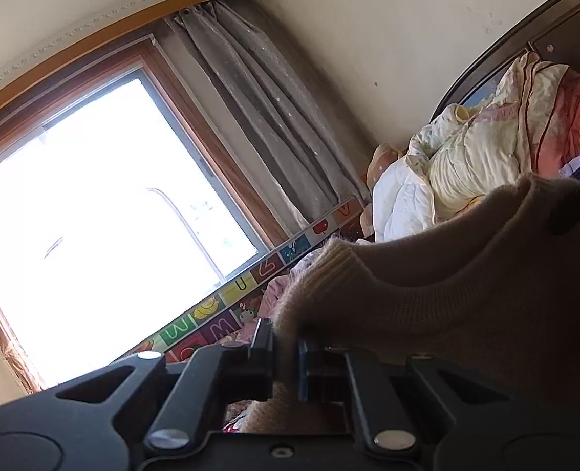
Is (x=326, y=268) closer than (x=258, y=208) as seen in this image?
Yes

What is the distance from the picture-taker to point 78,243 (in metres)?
1.646

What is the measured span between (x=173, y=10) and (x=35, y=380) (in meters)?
2.058

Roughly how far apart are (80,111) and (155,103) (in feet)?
1.424

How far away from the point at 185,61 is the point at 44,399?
2.145 m

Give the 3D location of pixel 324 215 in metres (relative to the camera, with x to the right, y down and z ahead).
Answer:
(0.175, -0.102, 1.925)

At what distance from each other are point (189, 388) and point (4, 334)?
198.3cm

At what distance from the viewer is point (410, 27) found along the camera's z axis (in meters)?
1.387

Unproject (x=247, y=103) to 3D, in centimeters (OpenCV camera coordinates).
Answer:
(-21.8, -68.1, 189.2)

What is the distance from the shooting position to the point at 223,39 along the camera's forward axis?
6.227ft

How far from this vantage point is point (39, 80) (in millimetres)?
1539

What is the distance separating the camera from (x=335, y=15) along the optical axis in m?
1.670

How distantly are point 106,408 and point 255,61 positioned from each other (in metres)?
2.120

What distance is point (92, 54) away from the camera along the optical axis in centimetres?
172.6

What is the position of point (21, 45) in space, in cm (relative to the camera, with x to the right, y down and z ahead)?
(-135.1, -96.5, 140.4)

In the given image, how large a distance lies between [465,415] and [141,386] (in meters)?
0.069

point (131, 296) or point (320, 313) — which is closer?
point (320, 313)

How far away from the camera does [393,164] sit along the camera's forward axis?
1.331 metres

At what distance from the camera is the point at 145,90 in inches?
76.17

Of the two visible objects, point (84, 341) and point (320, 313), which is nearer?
point (320, 313)

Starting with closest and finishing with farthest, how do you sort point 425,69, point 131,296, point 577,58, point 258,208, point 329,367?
point 329,367 → point 577,58 → point 425,69 → point 131,296 → point 258,208

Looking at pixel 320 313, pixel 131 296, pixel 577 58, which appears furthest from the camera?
pixel 131 296

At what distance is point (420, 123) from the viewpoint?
1697 mm
